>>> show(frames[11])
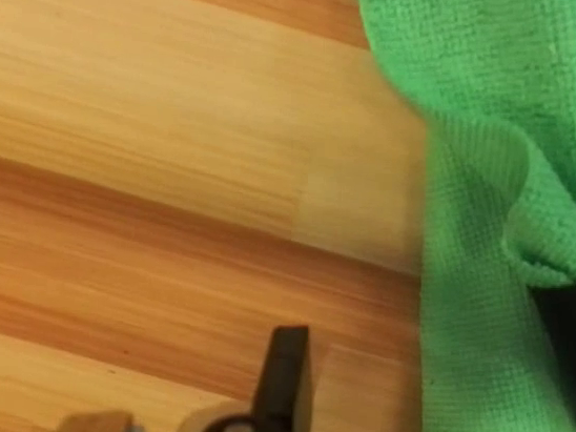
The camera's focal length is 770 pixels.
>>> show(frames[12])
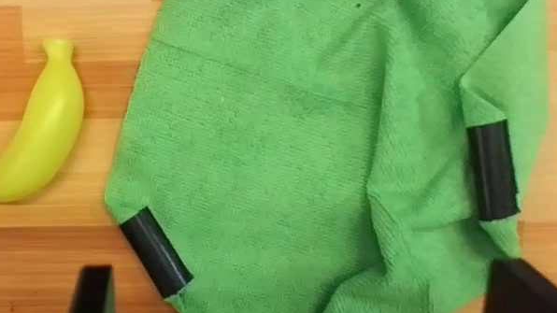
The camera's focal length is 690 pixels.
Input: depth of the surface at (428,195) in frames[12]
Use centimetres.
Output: About 35.2 cm.
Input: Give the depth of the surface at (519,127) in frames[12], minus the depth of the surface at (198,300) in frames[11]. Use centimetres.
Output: 10.3 cm.
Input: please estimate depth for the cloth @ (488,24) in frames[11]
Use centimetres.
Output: About 18.6 cm.
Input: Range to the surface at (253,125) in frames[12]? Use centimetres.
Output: About 36.2 cm.
